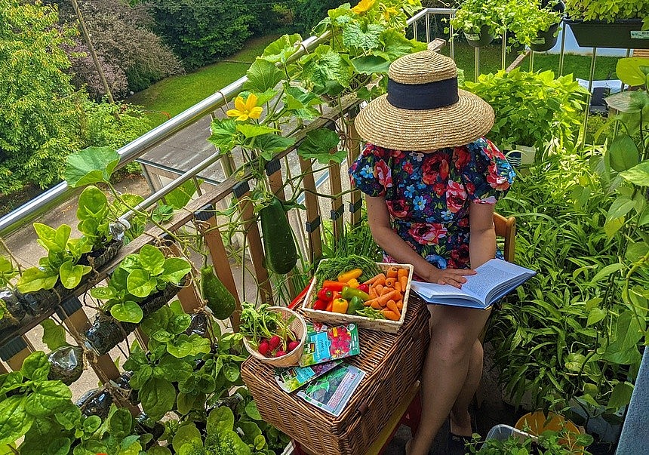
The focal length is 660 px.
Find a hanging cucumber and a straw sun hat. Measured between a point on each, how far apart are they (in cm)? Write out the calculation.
Hanging cucumber: pixel (278, 238), depth ≈ 186.3 cm
Straw sun hat: pixel (424, 108), depth ≈ 173.8 cm
Gap across the image ≈ 52.5 cm
Depth gap = 186.3 - 173.8 = 12.5 cm
Straight-line distance = √(gap across the image² + depth gap²) = √(52.5² + 12.5²) = 54.0 cm
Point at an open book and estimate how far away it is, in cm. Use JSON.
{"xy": [477, 286], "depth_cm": 176.0}
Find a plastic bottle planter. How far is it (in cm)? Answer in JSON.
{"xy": [60, 292], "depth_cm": 149.3}
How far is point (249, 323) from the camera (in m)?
1.668
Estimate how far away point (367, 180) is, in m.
1.885
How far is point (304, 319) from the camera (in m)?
1.724
